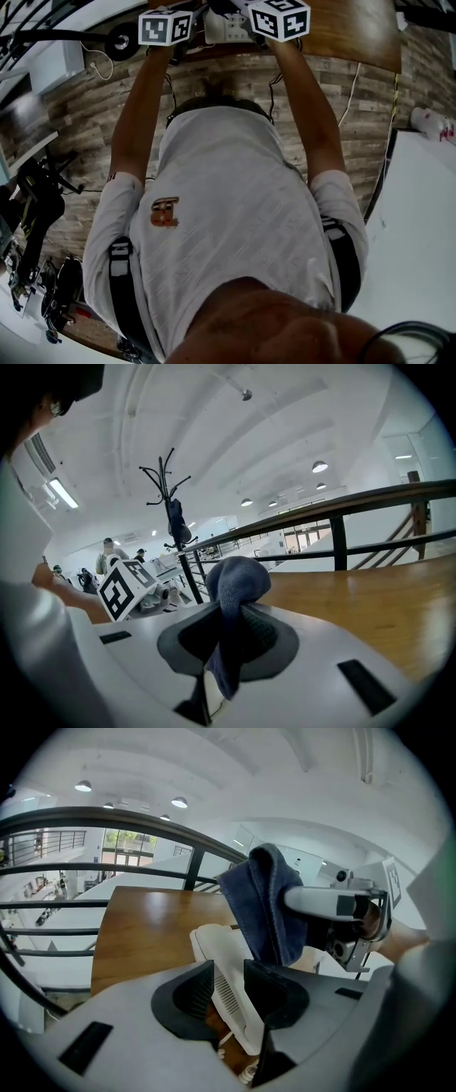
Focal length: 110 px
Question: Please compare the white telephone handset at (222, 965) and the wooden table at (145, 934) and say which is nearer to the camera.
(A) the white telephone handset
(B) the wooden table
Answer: (A) the white telephone handset

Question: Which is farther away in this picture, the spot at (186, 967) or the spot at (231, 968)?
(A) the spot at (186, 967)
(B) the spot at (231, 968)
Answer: (B) the spot at (231, 968)

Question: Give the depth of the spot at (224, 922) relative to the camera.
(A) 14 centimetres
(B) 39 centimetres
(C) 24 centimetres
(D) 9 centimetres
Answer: (B) 39 centimetres

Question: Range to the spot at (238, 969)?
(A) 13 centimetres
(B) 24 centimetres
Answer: (A) 13 centimetres

